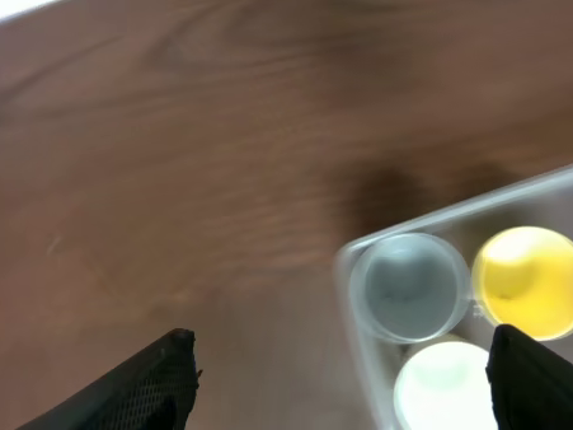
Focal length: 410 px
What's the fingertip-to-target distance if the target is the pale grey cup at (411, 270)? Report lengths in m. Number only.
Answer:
0.223
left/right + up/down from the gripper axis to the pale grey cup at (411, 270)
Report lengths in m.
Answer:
0.059 to the right, then 0.110 down
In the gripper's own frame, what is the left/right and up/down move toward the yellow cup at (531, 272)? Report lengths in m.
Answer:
0.146 to the right, then 0.107 down
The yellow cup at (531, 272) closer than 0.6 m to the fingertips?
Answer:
Yes.
